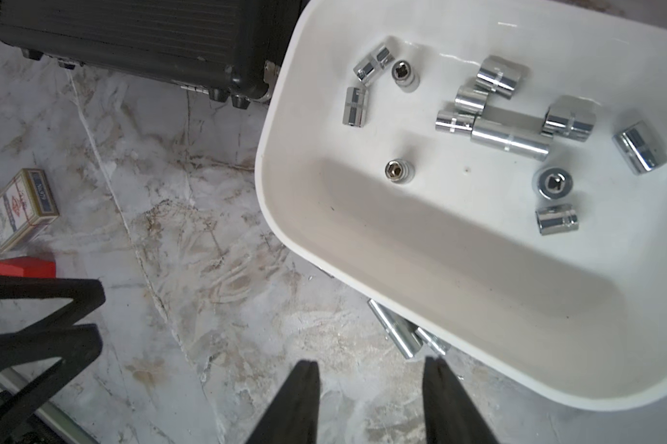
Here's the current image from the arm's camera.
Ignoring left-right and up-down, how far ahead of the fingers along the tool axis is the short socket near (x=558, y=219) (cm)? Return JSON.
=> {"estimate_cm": 11.0}
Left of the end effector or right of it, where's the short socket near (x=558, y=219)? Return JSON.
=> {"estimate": "right"}
